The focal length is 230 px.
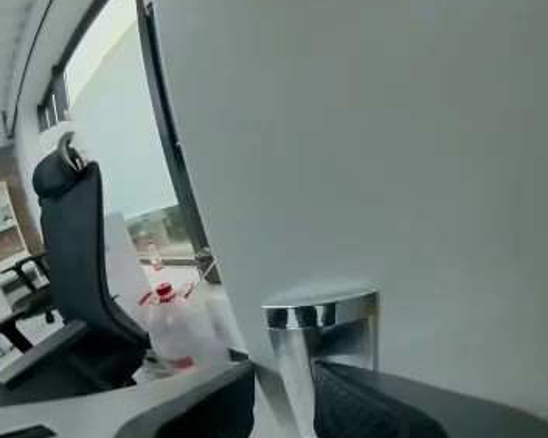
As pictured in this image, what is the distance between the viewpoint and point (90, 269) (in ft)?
1.998

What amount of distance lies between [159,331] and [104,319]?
0.276 m

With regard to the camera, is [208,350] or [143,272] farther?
[143,272]

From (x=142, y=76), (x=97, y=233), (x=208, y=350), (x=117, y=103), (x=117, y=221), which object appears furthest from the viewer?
(x=117, y=103)

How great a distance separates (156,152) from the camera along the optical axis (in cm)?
137.6

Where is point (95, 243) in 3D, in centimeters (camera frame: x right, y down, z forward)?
(-52.7, 5.7, 60.3)

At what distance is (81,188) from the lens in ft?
2.056

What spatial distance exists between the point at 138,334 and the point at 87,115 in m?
2.103

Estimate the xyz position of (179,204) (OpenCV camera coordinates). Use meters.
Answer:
(-0.535, -0.091, 1.294)

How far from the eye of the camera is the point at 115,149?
1.630 metres

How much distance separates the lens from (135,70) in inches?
50.50

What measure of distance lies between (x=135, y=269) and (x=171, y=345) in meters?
0.432

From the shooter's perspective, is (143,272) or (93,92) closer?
(143,272)

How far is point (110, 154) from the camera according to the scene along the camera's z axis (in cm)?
168.5

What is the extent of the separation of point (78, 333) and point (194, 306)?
0.493 m

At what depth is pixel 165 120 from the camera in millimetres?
1159

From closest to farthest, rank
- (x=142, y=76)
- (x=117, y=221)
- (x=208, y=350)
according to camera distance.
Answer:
(x=208, y=350)
(x=117, y=221)
(x=142, y=76)

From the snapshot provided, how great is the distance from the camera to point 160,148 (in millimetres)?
1336

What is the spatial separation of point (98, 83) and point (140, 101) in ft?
2.335

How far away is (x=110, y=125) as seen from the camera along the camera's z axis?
1581 mm

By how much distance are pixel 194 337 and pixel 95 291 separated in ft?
1.384

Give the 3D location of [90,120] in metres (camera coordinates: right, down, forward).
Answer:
(-1.594, -0.903, 1.740)

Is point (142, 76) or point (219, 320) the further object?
point (142, 76)
